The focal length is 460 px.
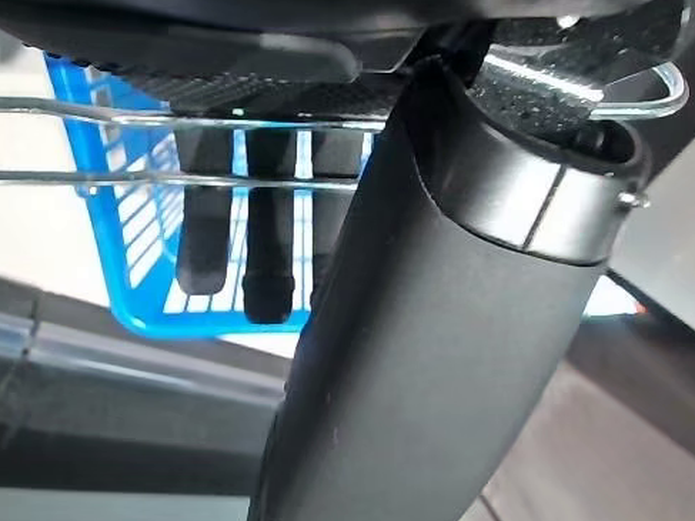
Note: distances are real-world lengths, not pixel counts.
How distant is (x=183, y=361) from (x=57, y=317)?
0.676 ft

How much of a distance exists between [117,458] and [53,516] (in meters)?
0.13

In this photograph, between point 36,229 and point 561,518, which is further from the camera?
point 561,518

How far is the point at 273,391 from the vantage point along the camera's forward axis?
2.909 ft

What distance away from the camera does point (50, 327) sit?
0.64 metres

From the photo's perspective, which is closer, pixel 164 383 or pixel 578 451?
pixel 164 383

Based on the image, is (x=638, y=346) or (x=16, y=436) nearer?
(x=16, y=436)

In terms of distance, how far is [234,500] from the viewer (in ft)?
3.40

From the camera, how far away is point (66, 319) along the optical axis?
0.68 m

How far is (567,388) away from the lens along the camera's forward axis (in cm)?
111.9

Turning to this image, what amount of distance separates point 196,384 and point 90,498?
31.0cm

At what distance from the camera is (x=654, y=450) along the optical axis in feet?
3.19

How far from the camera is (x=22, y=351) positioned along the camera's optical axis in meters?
0.60

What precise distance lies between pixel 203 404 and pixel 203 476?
22.6 cm

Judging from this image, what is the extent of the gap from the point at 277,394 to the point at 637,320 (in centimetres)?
77.0

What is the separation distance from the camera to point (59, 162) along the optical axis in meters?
0.61

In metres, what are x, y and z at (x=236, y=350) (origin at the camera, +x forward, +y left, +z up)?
(0.912, 0.221, -0.178)

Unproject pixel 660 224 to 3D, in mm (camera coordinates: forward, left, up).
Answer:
(854, -552, 65)

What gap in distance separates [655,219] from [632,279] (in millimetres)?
115

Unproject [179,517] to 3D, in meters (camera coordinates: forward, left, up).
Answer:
(0.920, 0.332, -0.502)

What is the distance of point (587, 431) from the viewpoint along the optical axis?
106.2 cm
